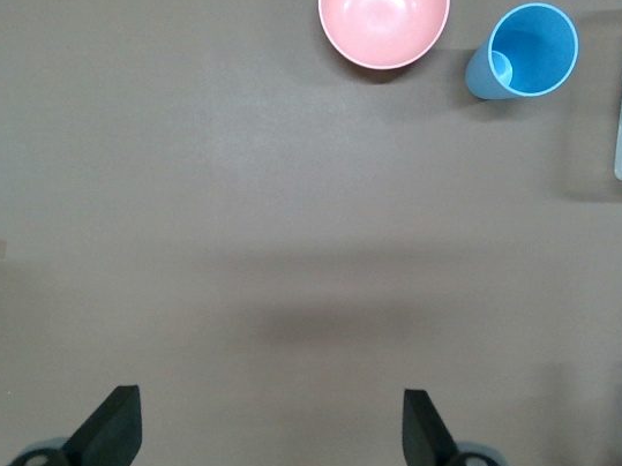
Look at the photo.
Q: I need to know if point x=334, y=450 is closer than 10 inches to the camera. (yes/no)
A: no
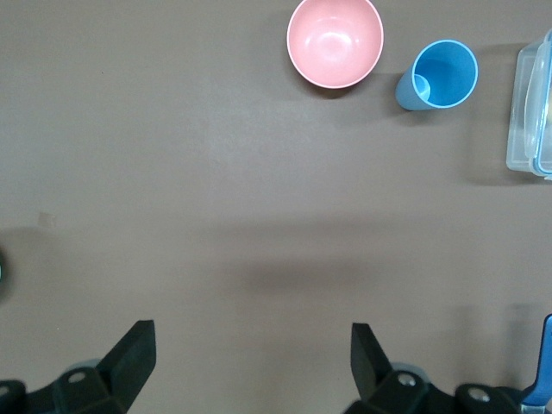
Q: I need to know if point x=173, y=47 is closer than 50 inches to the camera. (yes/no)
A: yes
